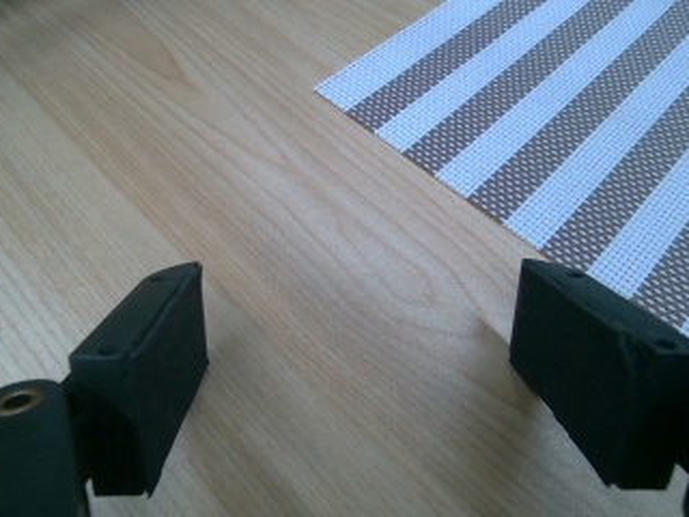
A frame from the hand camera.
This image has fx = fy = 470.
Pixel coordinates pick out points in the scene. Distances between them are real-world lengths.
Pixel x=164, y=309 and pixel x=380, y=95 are ten centimetres apart.
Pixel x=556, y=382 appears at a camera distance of eight centimetres.
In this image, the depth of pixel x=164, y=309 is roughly seven centimetres.
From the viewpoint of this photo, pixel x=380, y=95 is fifteen centimetres away.
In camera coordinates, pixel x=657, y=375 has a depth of six centimetres.
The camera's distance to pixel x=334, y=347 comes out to ten centimetres.
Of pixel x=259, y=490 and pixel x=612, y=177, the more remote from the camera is pixel x=612, y=177.
